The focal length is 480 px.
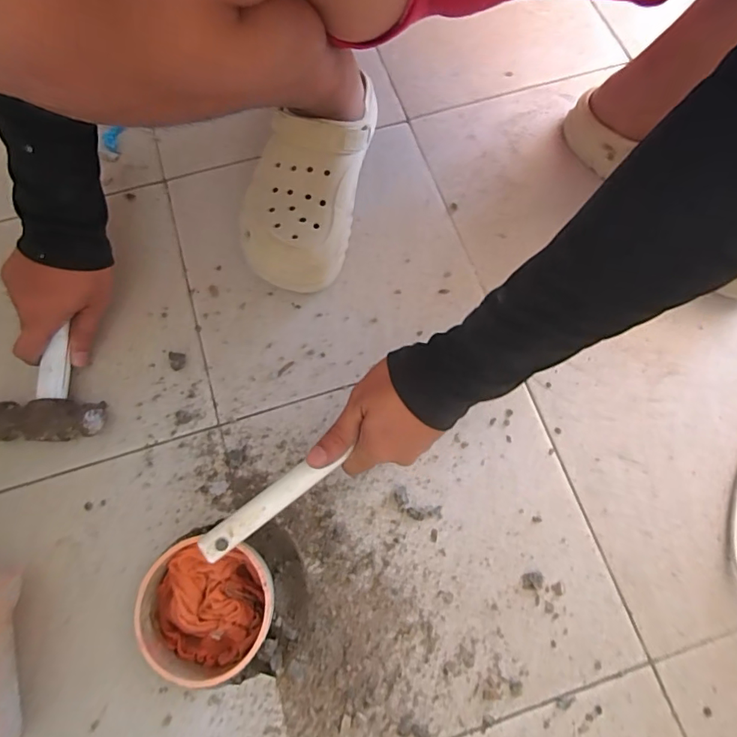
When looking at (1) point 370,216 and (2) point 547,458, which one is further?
(1) point 370,216

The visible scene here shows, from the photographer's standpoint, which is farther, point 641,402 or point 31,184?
point 641,402

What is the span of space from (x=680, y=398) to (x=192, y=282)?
0.50m

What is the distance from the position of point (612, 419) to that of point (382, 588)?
0.27 meters

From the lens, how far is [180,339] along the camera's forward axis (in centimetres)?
47.5

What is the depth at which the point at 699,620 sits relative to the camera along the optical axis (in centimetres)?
42.3

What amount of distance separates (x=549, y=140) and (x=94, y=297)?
53.2 centimetres

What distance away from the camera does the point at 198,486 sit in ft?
1.44

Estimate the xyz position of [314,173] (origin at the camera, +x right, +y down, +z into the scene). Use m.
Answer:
(-0.055, -0.195, 0.462)

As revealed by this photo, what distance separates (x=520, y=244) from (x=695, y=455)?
268 mm

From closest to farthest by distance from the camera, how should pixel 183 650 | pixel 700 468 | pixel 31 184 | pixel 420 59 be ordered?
pixel 31 184, pixel 183 650, pixel 700 468, pixel 420 59

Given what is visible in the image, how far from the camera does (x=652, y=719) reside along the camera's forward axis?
402 mm

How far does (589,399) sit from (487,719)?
28.8cm

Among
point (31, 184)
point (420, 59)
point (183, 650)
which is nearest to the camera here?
point (31, 184)

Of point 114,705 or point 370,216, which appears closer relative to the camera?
point 114,705

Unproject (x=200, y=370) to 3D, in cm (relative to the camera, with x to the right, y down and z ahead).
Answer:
(-16.9, 0.1, 46.9)

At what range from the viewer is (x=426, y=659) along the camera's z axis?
0.41 metres

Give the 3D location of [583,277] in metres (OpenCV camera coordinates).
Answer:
(0.128, -0.056, 0.291)

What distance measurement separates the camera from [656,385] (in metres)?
0.48

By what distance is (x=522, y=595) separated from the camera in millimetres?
424

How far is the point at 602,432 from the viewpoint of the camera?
466 mm

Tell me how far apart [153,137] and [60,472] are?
15.30 inches

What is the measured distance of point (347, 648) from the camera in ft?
1.33
